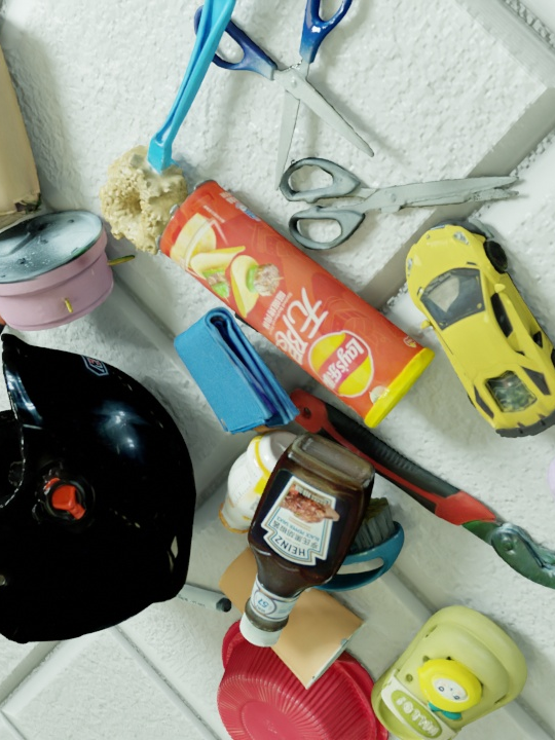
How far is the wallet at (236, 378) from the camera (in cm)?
75.7
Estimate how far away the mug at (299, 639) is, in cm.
85.7
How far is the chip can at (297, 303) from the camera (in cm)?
69.9
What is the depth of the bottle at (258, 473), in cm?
80.9
